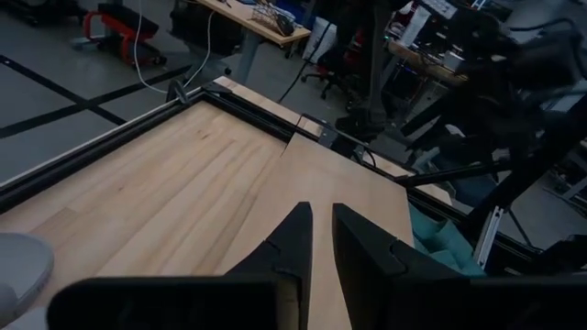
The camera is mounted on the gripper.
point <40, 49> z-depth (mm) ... 2112
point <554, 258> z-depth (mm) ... 732
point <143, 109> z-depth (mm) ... 2056
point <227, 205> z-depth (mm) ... 495
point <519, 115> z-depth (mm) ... 455
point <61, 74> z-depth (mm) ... 1999
